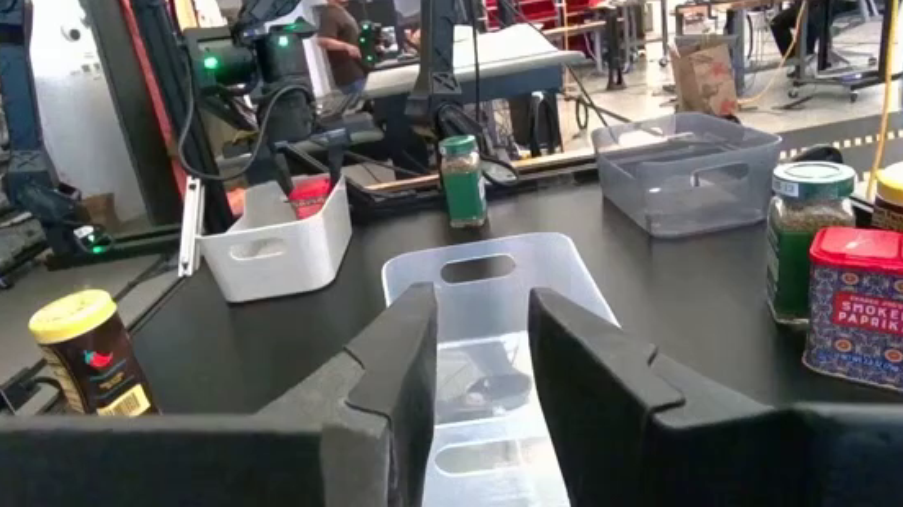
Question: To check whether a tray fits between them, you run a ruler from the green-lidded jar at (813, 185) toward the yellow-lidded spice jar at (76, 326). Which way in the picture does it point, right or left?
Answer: Left

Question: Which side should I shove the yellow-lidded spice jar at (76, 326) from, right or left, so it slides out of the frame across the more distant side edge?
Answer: Left

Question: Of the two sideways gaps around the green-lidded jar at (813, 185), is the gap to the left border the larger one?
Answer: Yes

